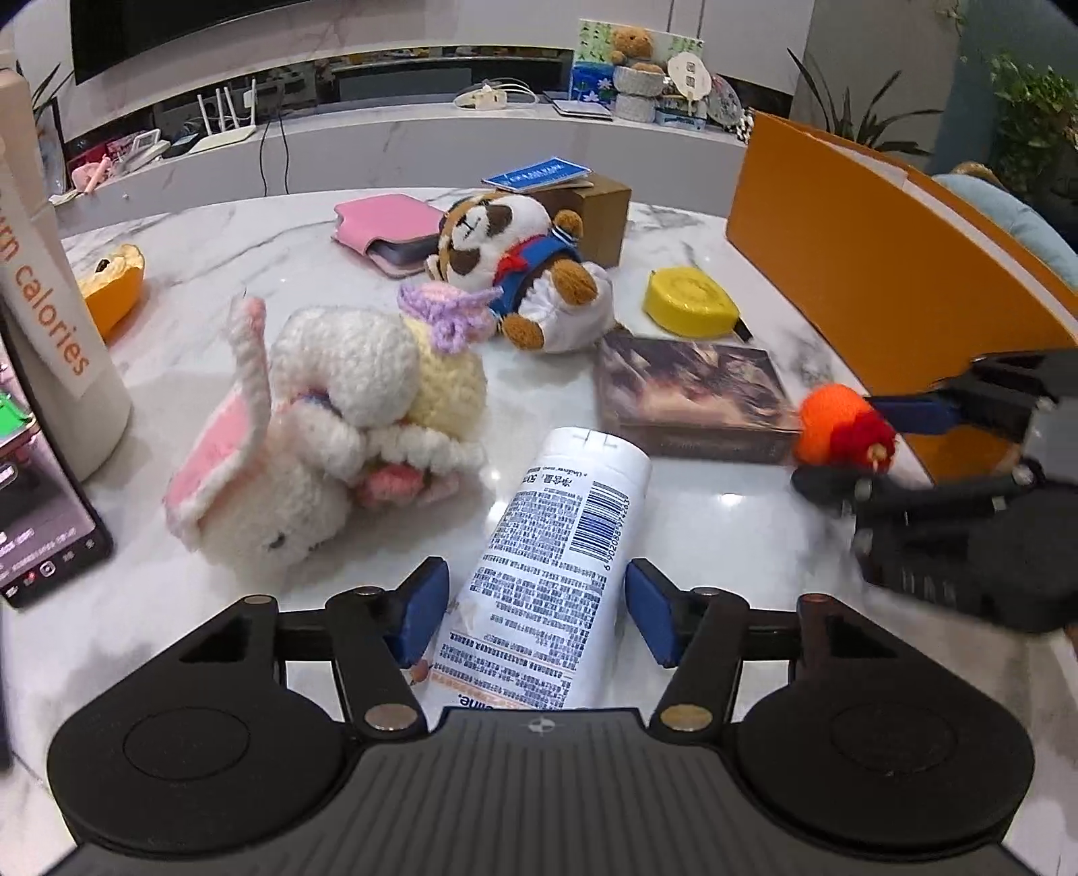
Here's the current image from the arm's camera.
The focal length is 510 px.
Imagine the robot picked up the blue card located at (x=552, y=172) and placed it at the barcode label. Would it have moved the object closer to the camera or farther from the camera?
[a] farther
[b] closer
[b]
The gripper's maximum opening is 1.1 in. Is the barcode label narrow enough to go between the fingers?
[a] Yes
[b] No
[a]
From the barcode label, which vertical direction in the image leads to the blue card? Pick up or down.
[a] down
[b] up
[b]
